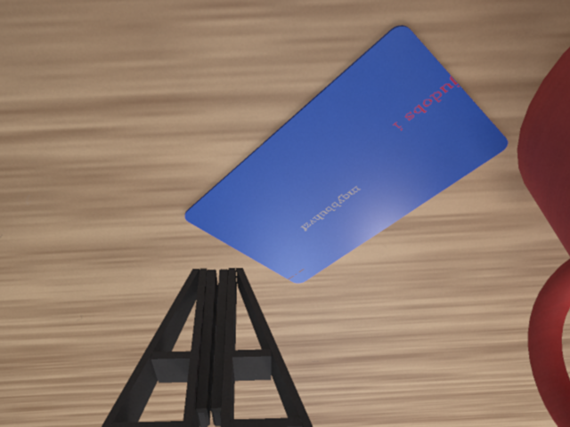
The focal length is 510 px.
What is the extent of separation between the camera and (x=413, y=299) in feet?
0.656

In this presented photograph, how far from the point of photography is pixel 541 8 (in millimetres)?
121

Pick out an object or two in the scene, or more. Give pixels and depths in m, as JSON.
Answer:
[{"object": "card", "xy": [351, 161], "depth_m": 0.148}]

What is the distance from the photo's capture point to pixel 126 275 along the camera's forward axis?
0.584 feet

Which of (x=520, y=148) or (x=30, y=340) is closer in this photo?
(x=520, y=148)

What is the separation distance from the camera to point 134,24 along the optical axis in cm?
11.6

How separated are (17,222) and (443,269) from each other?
5.80 inches

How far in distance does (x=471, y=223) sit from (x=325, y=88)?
7.5 cm

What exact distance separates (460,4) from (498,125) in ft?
0.130

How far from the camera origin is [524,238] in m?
0.179

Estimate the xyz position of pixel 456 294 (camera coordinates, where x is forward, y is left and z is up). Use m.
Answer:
(0.200, -0.067, -0.032)

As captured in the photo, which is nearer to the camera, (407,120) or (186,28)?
(186,28)

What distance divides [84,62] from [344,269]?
110 millimetres

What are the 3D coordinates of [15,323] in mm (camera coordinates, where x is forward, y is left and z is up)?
(193, 104, -43)

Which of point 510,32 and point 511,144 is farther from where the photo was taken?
point 511,144

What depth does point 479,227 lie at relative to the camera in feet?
0.568

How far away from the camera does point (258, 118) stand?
136mm

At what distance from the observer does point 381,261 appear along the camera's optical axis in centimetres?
18.2
